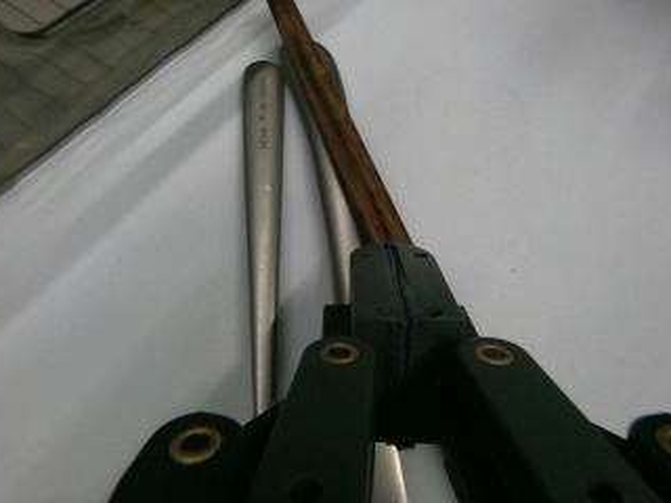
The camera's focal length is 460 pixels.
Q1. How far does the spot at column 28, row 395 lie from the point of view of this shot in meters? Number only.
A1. 0.109

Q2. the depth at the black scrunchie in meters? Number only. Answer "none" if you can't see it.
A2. none

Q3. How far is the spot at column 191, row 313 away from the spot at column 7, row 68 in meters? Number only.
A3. 0.073

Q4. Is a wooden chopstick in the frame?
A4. yep

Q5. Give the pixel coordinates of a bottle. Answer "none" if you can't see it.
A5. none

